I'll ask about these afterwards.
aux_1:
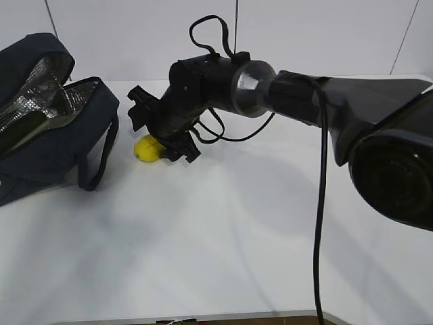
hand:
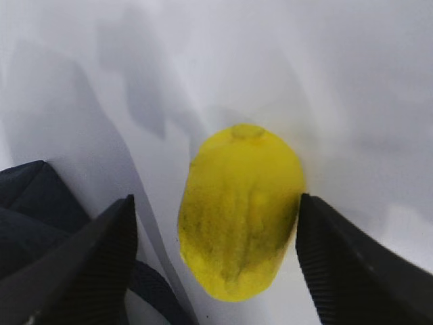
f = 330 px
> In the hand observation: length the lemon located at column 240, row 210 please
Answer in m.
0.065 m
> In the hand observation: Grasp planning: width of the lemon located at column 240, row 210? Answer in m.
0.043 m
